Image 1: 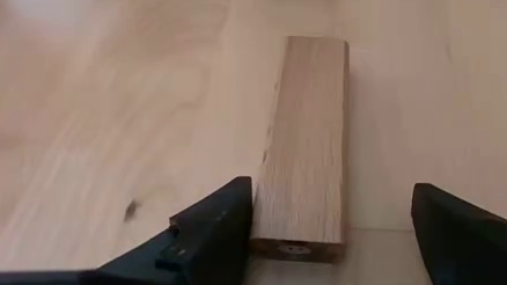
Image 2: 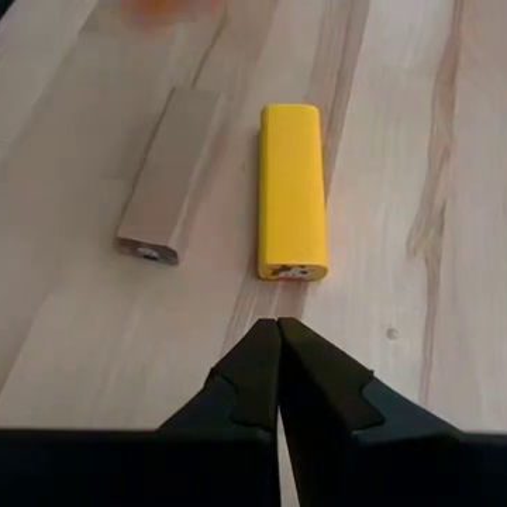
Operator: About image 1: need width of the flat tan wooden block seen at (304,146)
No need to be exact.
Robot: Approx. 2 centimeters
